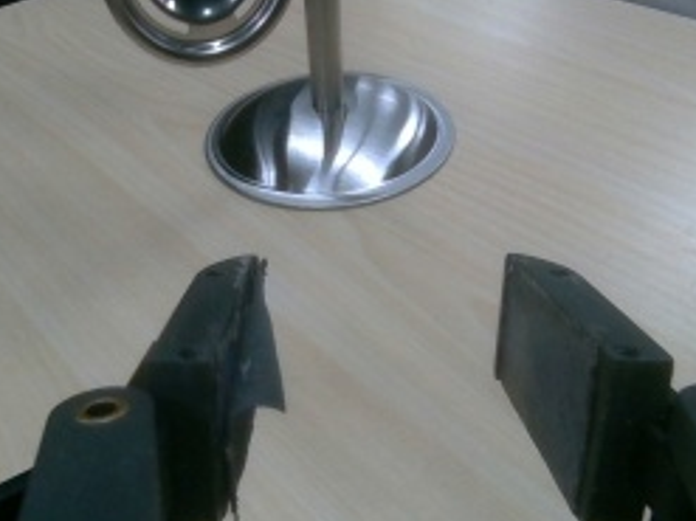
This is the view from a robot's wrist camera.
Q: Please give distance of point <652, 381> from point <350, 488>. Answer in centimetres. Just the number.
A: 16.2
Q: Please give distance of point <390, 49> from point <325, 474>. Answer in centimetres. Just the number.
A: 32.3
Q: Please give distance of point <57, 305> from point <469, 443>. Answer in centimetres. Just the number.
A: 19.2
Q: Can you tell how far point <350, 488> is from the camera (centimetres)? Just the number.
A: 21.5
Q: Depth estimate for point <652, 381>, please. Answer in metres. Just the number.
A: 0.071
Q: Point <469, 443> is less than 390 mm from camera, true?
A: yes
